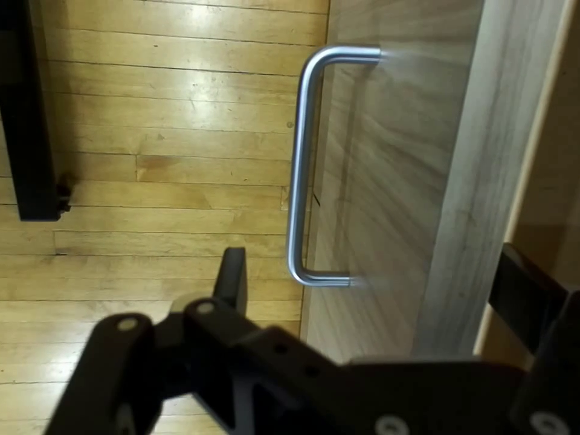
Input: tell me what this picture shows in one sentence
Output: a black gripper is close to a wooden drawer front with a silver metal handle, above a shiny wood plank floor.
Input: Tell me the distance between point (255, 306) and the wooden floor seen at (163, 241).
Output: 11.2 inches
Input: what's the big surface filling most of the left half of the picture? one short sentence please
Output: it's a shiny wood plank floor.
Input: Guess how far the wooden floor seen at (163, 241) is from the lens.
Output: 40.7 inches
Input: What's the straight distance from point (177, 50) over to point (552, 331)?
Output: 36.5 inches
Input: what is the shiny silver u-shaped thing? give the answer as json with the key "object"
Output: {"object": "handle"}
